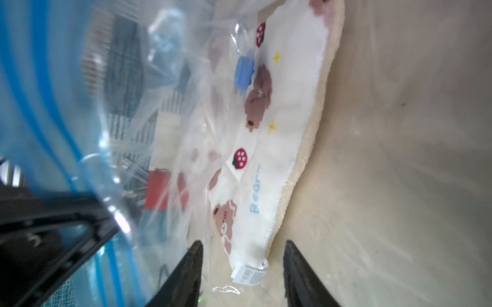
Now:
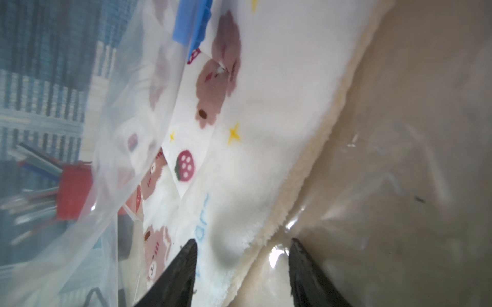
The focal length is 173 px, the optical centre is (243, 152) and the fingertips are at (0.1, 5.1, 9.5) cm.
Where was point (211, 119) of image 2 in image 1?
[256, 125]
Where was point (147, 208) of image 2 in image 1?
[213, 195]
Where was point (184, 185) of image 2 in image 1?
[241, 171]
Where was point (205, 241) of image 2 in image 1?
[260, 190]
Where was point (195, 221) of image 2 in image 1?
[252, 184]
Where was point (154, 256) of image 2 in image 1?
[223, 220]
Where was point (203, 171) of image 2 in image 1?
[254, 155]
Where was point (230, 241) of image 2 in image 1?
[275, 183]
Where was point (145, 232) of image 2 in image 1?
[214, 210]
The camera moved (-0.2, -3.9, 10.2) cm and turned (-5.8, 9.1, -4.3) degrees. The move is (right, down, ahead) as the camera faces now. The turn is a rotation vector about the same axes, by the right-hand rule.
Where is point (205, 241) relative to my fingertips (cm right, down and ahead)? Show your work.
Match in image 1: (260, 190)
Lens distortion: small
With the camera's turn undone = (260, 190) rotated by (5.8, -9.1, 4.3) degrees = (230, 172)
Disparity in y = 172 - 241 = -69 px
Pixels from centre = 172 - 152 = 20 px
Depth = (focal length * move down - pixels from centre * move ahead) / disparity = (173 * (-3.9) - 20 * 10.2) / (-69) = (-674.7 - 204) / (-69) = -878.7 / (-69) = 12.7 cm
Right of the camera ~ -2.8 cm
Down from the camera ~ 6.1 cm
Offset = (right, down, depth) - fingertips = (-2.8, 6.1, 12.7) - (0.1, 5.1, 9.5) = (-2.9, 1.0, 3.2) cm
Would the fingertips close on that exact spot? no
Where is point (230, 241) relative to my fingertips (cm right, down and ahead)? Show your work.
Match in image 1: (275, 183)
Lens distortion: small
With the camera's turn undone = (275, 183) rotated by (5.8, -9.1, 4.3) degrees = (245, 166)
Disparity in y = 166 - 241 = -75 px
Pixels from centre = 166 - 152 = 14 px
Depth = (focal length * move down - pixels from centre * move ahead) / disparity = (173 * (-3.9) - 14 * 10.2) / (-75) = (-674.7 - 142.8) / (-75) = -817.5 / (-75) = 10.9 cm
Right of the camera ~ -0.8 cm
Down from the camera ~ 5.3 cm
Offset = (right, down, depth) - fingertips = (-0.8, 5.3, 10.9) - (0.1, 5.1, 9.5) = (-0.9, 0.2, 1.4) cm
Would the fingertips close on that exact spot? maybe
